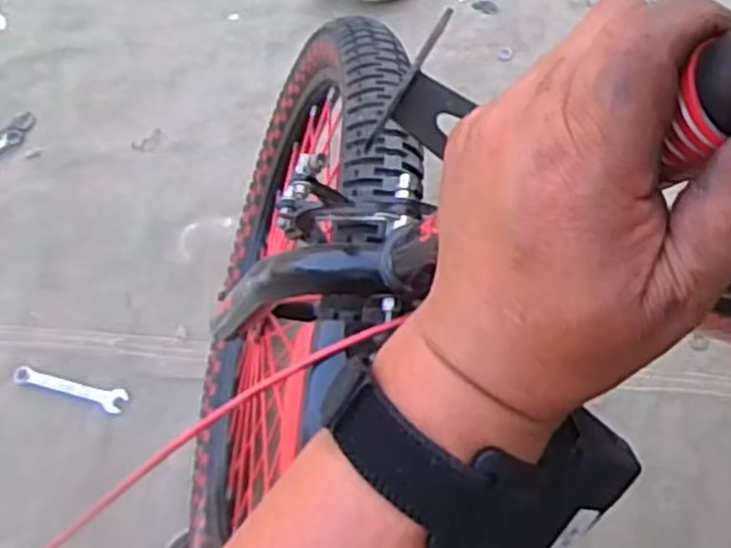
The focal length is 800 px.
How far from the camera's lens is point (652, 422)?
2.763 feet

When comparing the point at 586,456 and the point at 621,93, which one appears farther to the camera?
the point at 586,456

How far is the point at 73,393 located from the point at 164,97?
1.266 ft

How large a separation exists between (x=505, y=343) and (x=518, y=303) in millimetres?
14

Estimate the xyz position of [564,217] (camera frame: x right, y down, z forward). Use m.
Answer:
(0.052, -0.015, 0.205)

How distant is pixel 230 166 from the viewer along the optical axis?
1056 millimetres

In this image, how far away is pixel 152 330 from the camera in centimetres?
99.3

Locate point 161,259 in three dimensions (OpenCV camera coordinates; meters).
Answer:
(-0.238, -0.024, 1.013)

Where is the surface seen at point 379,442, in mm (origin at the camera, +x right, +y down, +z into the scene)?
(6, 49, 250)

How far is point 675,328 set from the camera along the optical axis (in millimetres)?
217

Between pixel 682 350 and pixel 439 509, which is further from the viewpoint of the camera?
pixel 682 350

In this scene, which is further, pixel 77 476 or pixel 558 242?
pixel 77 476

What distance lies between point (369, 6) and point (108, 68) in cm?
36.8

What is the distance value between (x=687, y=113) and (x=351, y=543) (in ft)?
0.50

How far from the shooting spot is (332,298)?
484 millimetres

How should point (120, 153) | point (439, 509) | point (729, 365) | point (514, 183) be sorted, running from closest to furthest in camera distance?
1. point (514, 183)
2. point (439, 509)
3. point (729, 365)
4. point (120, 153)

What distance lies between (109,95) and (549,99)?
100.3cm

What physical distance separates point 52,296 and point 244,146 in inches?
11.28

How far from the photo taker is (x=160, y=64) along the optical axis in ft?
3.67

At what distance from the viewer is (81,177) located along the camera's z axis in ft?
3.56

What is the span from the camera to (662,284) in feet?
0.68

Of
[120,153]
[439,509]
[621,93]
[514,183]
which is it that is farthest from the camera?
[120,153]

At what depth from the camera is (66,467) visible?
956 millimetres
